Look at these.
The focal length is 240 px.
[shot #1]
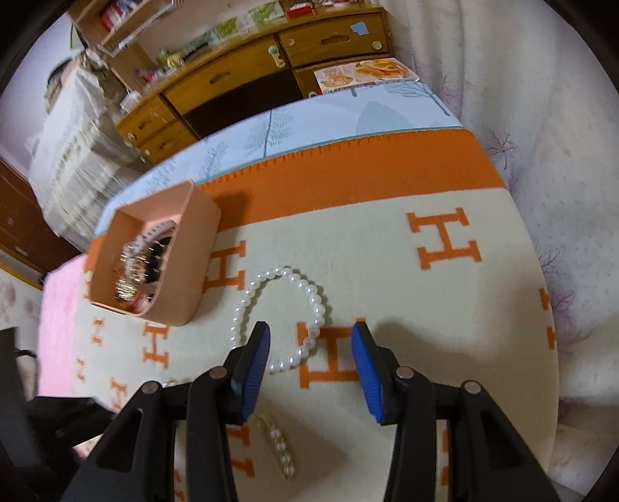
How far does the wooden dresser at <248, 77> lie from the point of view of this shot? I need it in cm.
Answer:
roughly 61.0 cm
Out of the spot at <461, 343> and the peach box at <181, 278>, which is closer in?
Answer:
the spot at <461, 343>
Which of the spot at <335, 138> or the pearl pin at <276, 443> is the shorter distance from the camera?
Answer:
the pearl pin at <276, 443>
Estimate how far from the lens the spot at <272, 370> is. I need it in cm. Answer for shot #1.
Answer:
roughly 14.6 cm
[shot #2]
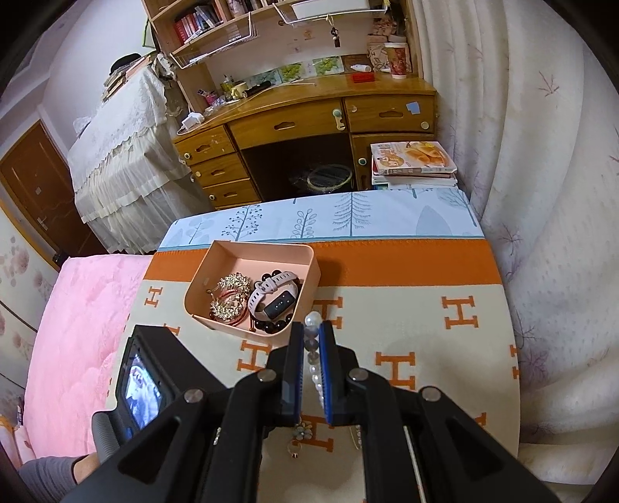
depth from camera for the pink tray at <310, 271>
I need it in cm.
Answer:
roughly 28.8 cm
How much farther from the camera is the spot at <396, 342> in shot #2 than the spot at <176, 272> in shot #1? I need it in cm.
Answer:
9.0 cm
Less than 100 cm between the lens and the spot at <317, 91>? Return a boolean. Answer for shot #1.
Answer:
true
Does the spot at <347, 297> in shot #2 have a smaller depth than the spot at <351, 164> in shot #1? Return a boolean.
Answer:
false
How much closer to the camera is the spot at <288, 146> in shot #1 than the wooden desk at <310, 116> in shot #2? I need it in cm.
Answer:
54.1 cm
